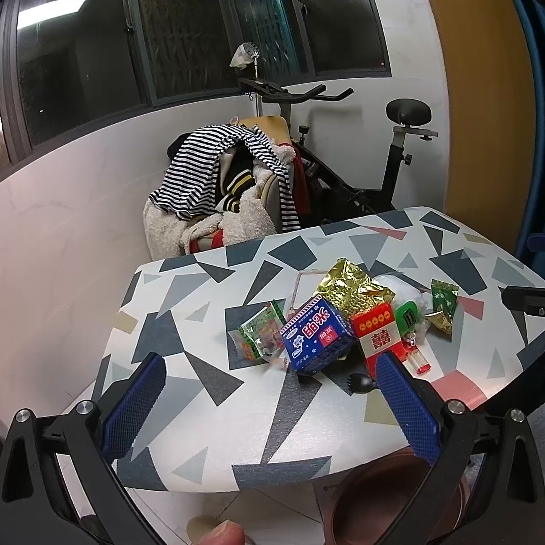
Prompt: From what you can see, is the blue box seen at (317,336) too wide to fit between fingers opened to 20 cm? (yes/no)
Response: no

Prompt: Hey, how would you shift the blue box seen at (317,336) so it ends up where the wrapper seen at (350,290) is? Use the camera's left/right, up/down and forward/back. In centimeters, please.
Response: 5.8 cm to the right, 5.6 cm up and 4.8 cm forward

